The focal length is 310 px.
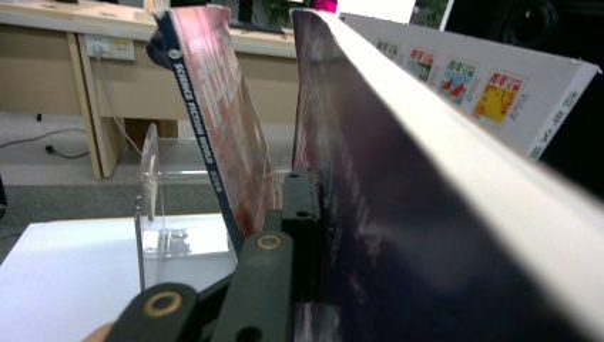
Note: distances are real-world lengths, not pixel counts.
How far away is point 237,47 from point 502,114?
1346 millimetres

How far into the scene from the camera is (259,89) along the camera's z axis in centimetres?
151.1

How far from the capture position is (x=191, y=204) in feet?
4.834

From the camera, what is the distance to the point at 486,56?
0.205 meters

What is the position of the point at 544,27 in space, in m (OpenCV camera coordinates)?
(0.851, -0.503, 1.070)

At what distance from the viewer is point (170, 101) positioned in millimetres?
1422

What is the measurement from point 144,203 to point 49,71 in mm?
1423

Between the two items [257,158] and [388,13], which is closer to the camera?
[257,158]

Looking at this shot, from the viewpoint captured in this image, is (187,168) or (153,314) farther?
(187,168)

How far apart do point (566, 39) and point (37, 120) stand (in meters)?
2.703

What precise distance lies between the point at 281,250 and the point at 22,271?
0.358 m

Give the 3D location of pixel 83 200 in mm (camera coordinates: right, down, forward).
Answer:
(-972, 127, 1366)

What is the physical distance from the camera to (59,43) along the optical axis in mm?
1190

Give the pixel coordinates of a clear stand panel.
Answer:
[150,185]

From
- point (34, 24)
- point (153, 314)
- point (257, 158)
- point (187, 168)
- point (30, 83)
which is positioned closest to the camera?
point (153, 314)

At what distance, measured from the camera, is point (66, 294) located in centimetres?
28.5

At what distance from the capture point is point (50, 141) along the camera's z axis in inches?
68.20

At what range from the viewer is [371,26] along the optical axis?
0.264 meters
